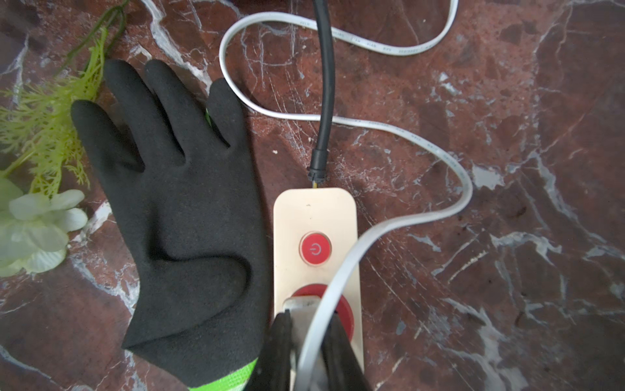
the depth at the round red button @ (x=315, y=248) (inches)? About 4.6 inches
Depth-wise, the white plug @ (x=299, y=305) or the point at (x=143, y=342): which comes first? The white plug @ (x=299, y=305)
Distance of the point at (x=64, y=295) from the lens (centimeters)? About 15.2 centimeters
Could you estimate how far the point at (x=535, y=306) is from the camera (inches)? About 5.3 inches
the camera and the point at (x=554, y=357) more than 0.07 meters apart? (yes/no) Yes
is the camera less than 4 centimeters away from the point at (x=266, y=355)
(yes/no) No
